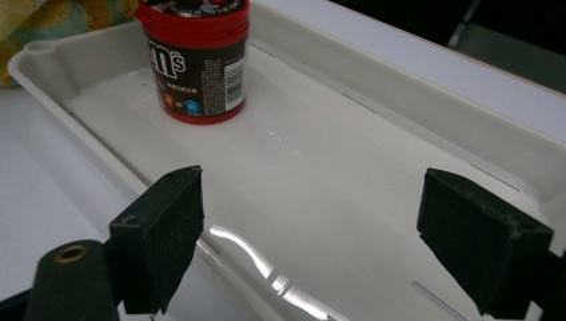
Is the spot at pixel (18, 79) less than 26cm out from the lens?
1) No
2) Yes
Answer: 2) Yes
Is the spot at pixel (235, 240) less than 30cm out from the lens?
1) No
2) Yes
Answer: 2) Yes
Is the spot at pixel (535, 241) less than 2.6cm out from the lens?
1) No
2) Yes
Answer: 1) No
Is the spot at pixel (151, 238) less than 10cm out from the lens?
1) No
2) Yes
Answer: 2) Yes
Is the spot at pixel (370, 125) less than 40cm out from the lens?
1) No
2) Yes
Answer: 2) Yes
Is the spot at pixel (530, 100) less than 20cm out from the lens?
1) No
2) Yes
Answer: 1) No
